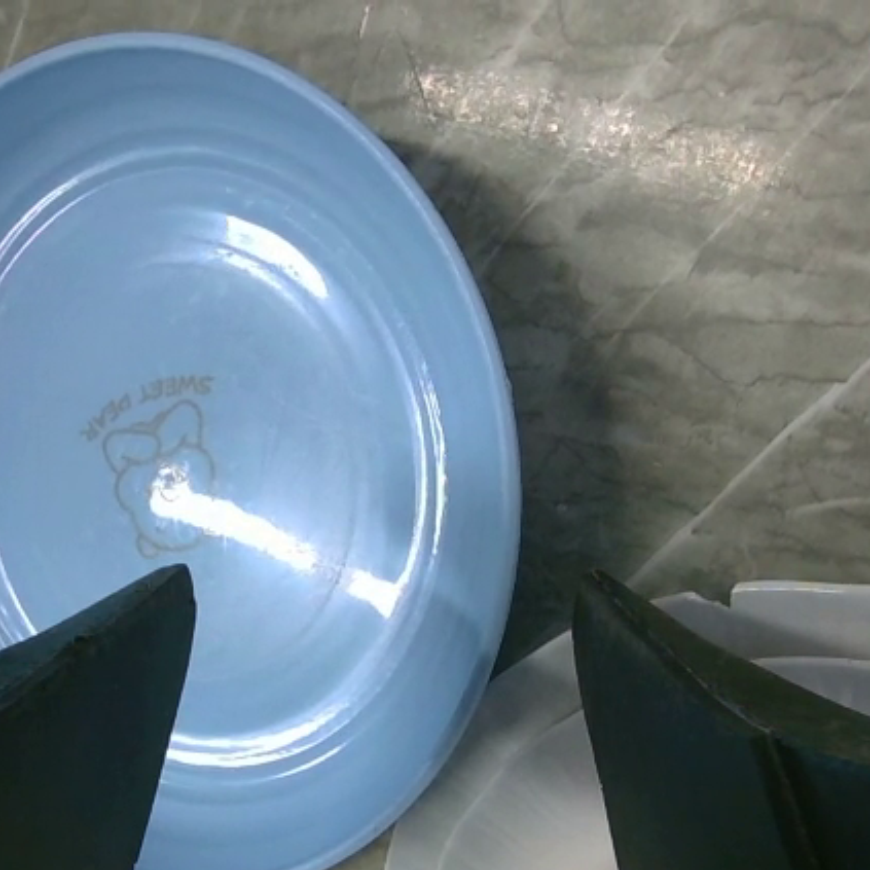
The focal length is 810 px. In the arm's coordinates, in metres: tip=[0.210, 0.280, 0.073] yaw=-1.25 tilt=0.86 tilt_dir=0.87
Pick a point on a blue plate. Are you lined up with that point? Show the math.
Blue plate: pixel (165, 319)
Going straight down, the gripper lands at: (445, 558)
Offset right in the image: about -0.081 m
Offset up in the image: about 0.051 m
Image right, in the arm's axes = (cos(yaw), sin(yaw)) = (cos(-1.25), sin(-1.25)) = (0.315, -0.949)
Image up, in the arm's axes = (-sin(yaw), cos(yaw)) = (0.949, 0.315)
Move = offset right * image right + offset up * image up = -0.081 * (0.315, -0.949) + 0.051 * (0.949, 0.315) = (0.023, 0.093) m
Target = tip + move = (0.210, 0.280) + (0.023, 0.093) = (0.233, 0.373) m
Distance to move = sqrt(0.023^2 + 0.093^2) = 0.096 m
Lined up (within 0.02 m)? 0.096 >= 0.02, so no
